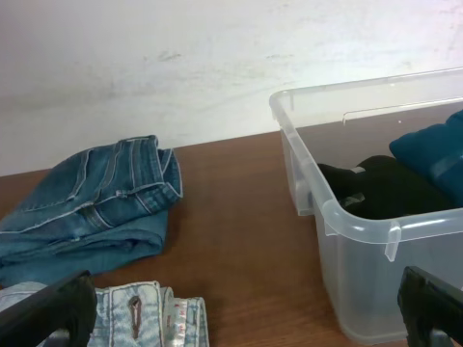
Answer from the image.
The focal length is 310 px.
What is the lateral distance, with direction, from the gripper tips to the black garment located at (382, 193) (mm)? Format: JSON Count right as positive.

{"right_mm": 131}

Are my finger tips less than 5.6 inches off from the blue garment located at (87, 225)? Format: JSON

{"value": false}

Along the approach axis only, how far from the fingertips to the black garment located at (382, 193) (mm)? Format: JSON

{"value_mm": 199}

